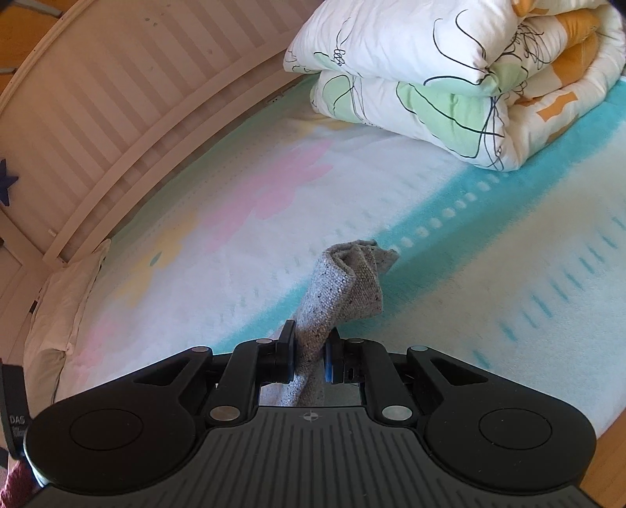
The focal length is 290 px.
**What's the camera depth reading for the surface at [379, 470]?
Options: 4cm | 7cm**
4cm

**Work out how far the surface at [547, 364] is from the camera's viewpoint.
Options: 15cm | 9cm**
15cm

**From the camera, how far is the surface at [400, 463]?
Options: 4cm | 9cm | 2cm | 19cm**
4cm

**Judge whether the surface at [322, 474] lies more than 2cm away from the camera.
Options: No | Yes**
Yes

**What depth does the camera see the surface at [345, 420] at?
Options: 12cm | 6cm**
6cm

**In this picture, how far from the camera is the surface at [551, 383]?
Options: 21cm | 14cm**
14cm

**Give the depth of the surface at [168, 414] relative to the camera.
Options: 3cm | 6cm**
6cm

**From the surface at [168, 414], how far is the surface at [379, 470]?
Options: 9cm | 7cm | 5cm**
5cm

